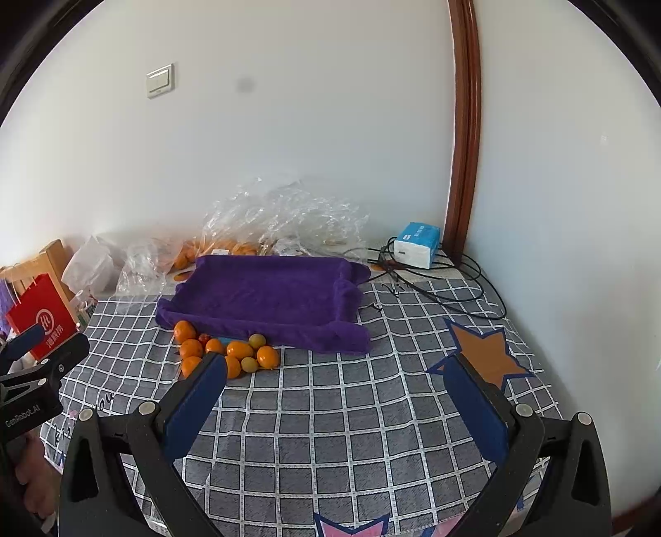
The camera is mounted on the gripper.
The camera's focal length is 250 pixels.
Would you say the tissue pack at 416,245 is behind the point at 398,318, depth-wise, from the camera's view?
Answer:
Yes.
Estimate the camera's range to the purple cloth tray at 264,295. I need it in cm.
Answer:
That's 48.7 centimeters.
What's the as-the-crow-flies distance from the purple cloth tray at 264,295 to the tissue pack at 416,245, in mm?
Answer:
That's roughly 344 millimeters.
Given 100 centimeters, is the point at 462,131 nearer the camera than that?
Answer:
Yes.
